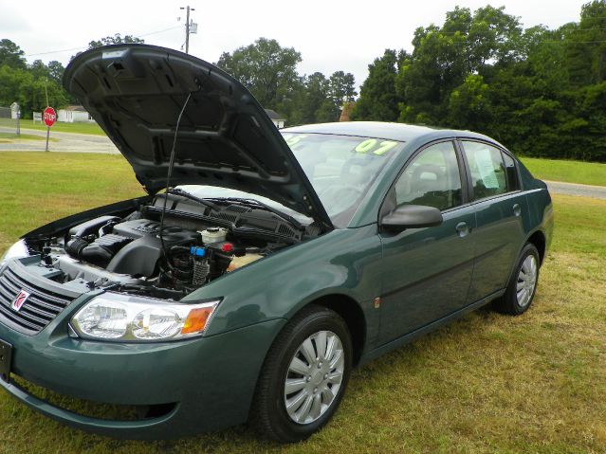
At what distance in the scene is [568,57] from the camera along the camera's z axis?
54242 millimetres

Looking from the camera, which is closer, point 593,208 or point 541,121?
point 593,208

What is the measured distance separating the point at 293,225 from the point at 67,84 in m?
1.47

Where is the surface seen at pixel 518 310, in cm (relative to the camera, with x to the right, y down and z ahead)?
(178, 69, 452)

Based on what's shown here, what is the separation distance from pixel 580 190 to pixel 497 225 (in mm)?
16907

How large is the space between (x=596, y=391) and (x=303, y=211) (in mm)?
2120

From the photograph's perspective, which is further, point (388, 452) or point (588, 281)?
point (588, 281)

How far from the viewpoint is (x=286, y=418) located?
2.48m

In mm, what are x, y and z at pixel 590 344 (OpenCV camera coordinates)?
(2122, 869, 4049)

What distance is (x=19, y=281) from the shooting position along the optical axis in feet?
8.42

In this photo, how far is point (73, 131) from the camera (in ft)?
161

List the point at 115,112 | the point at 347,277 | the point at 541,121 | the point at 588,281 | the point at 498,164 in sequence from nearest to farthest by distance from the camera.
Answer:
the point at 347,277 → the point at 115,112 → the point at 498,164 → the point at 588,281 → the point at 541,121

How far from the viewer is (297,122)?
79.9m

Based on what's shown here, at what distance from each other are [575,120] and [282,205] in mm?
49687

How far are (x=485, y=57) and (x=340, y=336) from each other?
55946 millimetres

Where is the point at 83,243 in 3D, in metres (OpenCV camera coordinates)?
(-1.25, 0.09, 3.12)

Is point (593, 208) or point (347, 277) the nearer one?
point (347, 277)

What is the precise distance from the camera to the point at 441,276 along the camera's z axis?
3.32 m

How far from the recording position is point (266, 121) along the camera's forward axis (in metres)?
2.47

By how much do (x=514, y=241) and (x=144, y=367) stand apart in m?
3.03

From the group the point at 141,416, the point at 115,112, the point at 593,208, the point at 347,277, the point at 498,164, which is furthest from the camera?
the point at 593,208

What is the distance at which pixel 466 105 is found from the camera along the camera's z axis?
48.4 m

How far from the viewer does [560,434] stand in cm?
283
